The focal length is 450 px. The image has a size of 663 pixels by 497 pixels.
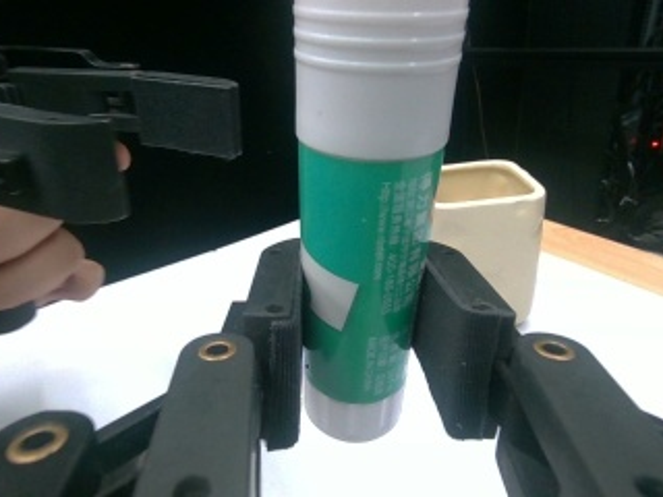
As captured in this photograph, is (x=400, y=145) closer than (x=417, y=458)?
Yes

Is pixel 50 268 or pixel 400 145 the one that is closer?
pixel 400 145

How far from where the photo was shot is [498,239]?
0.304 metres

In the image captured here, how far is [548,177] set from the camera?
1453mm

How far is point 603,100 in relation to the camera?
137.6cm

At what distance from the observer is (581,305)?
368 millimetres

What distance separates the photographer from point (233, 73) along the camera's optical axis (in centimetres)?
112.1

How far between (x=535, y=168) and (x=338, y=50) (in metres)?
1.524

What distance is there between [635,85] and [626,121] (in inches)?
7.21

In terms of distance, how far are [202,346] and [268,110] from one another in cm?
121.3

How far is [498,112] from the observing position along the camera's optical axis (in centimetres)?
139.9

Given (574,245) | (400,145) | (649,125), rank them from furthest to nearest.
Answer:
(649,125) → (574,245) → (400,145)

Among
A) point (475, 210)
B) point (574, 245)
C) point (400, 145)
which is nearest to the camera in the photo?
point (400, 145)

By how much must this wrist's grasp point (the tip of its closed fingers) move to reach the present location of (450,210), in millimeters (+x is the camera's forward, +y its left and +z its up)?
(181, -73, 31)

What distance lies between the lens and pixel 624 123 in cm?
169.7

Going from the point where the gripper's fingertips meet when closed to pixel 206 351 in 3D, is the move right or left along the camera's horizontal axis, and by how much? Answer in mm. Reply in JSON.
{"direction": "left", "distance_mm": 21}

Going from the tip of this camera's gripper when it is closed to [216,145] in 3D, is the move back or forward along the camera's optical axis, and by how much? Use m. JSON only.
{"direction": "forward", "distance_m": 0.044}

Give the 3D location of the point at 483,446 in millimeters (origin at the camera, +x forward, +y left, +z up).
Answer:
(260, -86, -113)

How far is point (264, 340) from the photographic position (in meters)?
0.070

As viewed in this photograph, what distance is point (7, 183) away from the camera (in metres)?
0.098

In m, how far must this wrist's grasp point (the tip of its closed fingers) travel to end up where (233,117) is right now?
0.073

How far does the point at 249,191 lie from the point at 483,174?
0.953 meters

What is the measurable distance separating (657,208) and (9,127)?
2.274 m

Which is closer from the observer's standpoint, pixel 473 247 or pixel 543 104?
pixel 473 247

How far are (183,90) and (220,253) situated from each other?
0.372 m

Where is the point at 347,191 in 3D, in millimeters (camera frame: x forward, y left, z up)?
(71, -2, 9)

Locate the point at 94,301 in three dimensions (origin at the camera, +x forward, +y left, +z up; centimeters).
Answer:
(43.5, 23.6, -5.3)
